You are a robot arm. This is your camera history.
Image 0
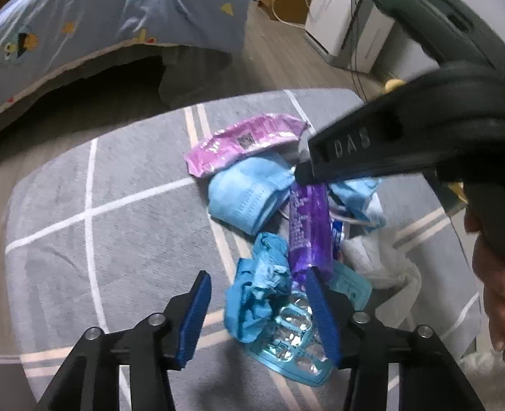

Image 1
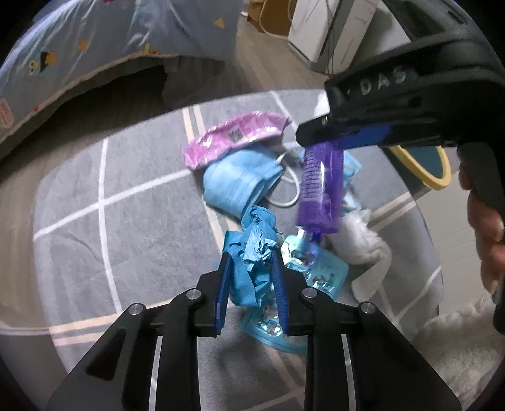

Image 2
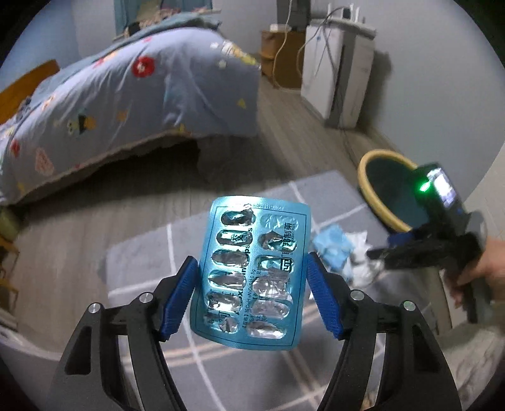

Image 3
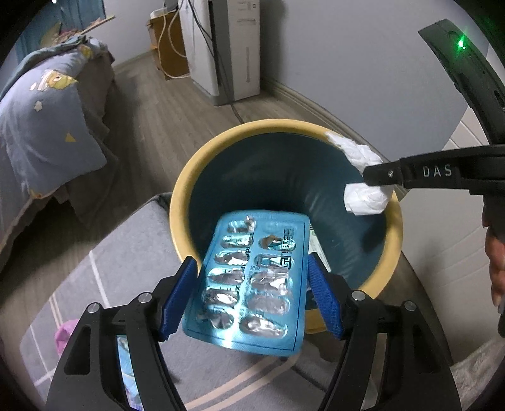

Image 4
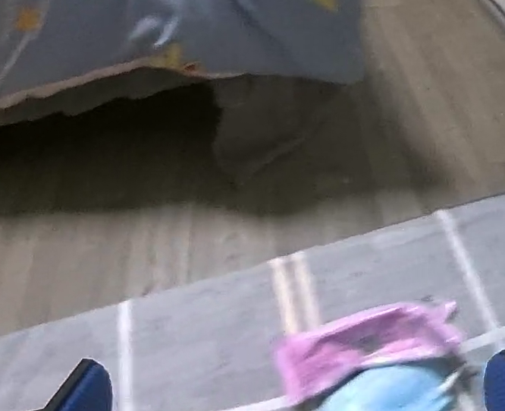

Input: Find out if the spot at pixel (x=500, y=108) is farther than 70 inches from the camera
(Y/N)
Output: N.
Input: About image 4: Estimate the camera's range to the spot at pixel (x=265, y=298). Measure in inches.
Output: Around 12.7 inches.
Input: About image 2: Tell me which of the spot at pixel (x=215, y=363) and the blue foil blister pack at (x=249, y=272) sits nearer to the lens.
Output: The blue foil blister pack at (x=249, y=272).
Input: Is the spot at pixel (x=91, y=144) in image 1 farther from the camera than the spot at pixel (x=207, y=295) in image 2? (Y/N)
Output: Y.
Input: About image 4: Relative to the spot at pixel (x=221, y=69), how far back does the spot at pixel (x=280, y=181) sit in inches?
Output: Around 6.1 inches.
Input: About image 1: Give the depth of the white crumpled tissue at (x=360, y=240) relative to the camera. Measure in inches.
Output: Around 6.6 inches.
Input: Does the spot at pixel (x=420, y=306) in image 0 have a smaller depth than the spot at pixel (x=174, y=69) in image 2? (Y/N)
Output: Y.
